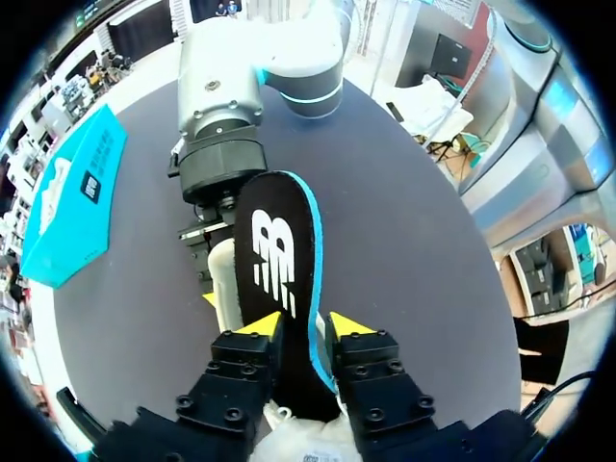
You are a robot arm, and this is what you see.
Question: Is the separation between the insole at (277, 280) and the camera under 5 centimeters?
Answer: no

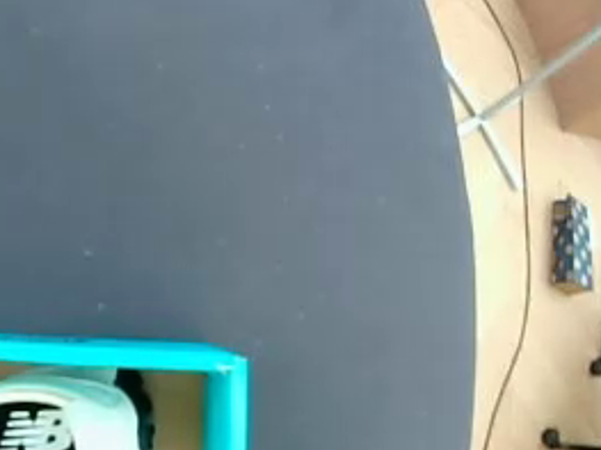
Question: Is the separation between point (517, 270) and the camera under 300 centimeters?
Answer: yes

